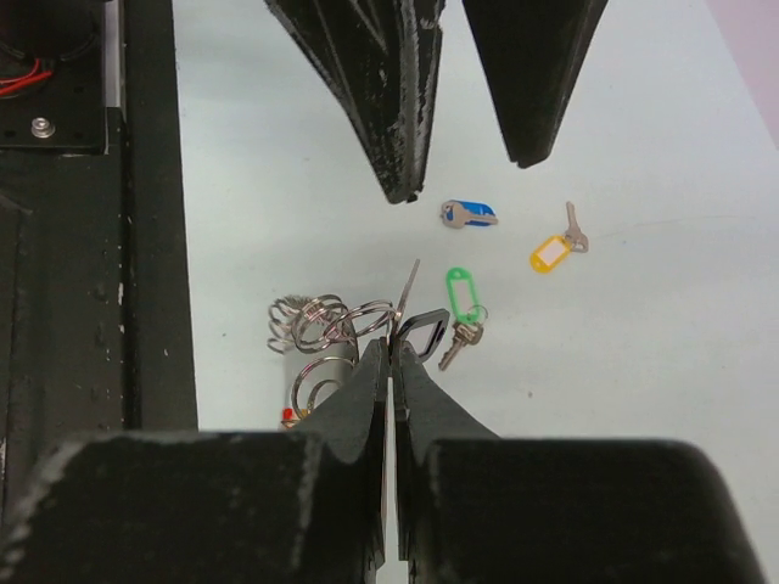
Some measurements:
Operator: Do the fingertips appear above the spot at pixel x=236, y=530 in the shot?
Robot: yes
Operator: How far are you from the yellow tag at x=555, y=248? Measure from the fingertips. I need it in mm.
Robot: 327 millimeters
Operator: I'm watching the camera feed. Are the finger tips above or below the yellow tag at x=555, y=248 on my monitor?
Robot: below
